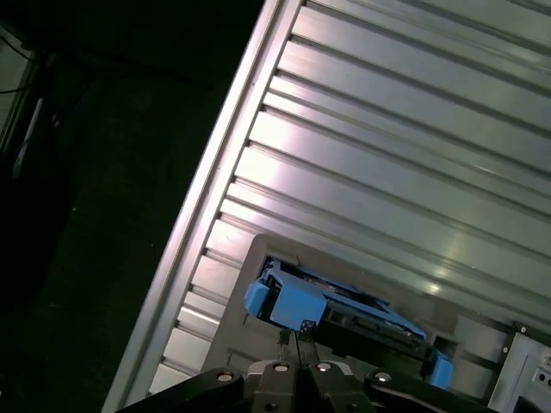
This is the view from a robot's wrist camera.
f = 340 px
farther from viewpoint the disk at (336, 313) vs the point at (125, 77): the point at (125, 77)
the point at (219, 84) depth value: 115.7 cm
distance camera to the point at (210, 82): 116.0 cm
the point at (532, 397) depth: 30.0 cm
